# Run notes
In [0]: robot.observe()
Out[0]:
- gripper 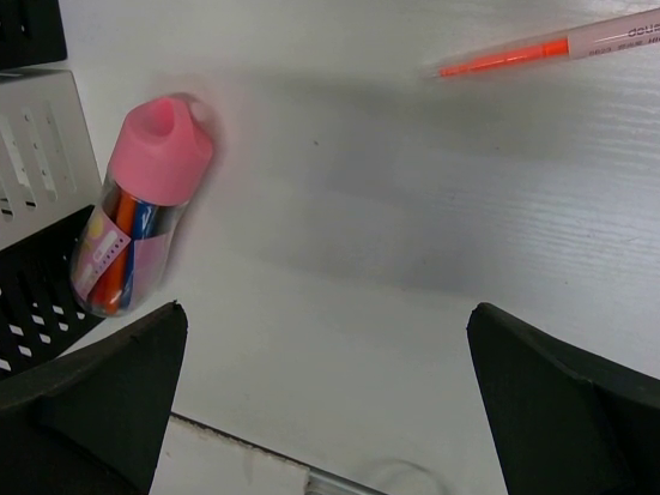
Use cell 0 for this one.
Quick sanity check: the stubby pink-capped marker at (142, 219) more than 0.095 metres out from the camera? yep
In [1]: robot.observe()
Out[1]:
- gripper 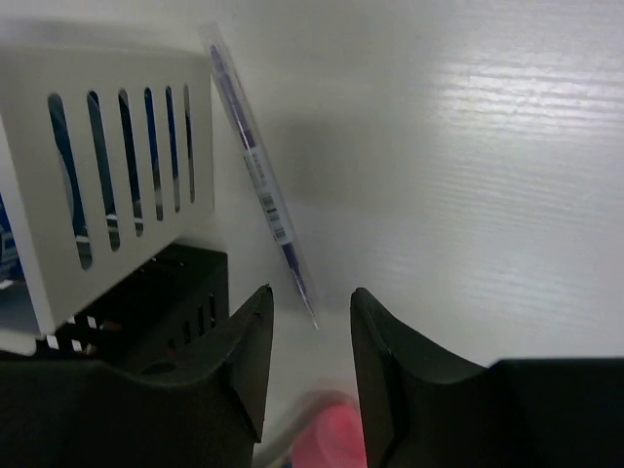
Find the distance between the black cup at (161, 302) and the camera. approx. 0.161 metres
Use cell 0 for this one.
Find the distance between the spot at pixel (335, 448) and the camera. approx. 0.320 metres
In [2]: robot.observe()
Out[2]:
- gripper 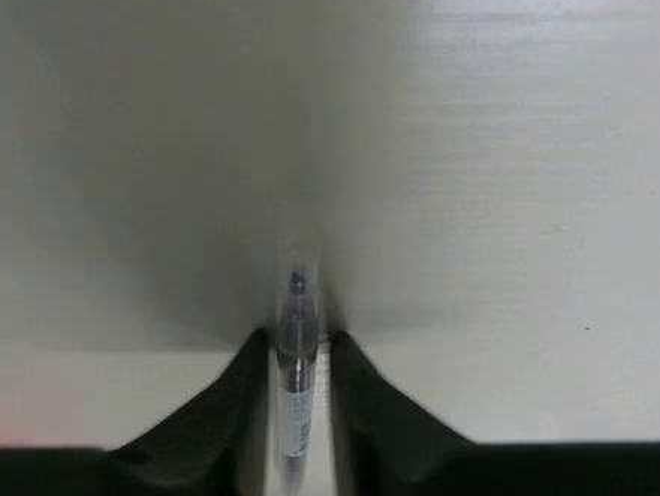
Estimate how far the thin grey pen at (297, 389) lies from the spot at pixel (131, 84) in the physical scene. approx. 0.098 metres
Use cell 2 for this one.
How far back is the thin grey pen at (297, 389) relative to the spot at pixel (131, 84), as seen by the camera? approx. 0.073 metres
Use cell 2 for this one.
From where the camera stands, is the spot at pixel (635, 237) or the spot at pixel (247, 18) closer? the spot at pixel (247, 18)
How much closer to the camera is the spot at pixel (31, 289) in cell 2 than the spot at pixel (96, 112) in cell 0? 0.131 metres
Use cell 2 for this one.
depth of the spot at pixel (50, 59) approx. 0.084 metres
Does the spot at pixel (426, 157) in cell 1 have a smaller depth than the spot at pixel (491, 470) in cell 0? yep
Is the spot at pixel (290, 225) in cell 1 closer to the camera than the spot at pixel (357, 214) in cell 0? yep
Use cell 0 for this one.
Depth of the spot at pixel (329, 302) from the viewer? approx. 0.261 metres
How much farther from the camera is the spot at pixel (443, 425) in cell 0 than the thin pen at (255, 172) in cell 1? 0.091 metres
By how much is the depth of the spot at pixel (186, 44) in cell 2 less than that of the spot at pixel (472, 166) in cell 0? 0.114 metres
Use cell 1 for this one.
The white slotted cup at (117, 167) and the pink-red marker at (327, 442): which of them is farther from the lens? the pink-red marker
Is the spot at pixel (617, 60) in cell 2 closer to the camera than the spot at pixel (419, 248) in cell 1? yep
